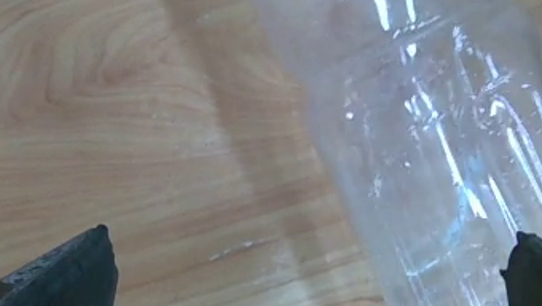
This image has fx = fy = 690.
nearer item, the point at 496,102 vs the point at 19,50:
the point at 19,50
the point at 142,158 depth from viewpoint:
0.18 m
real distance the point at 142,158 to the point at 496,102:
0.11 m
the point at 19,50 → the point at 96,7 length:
0.02 m
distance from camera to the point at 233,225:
0.19 m
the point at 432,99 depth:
0.21 m
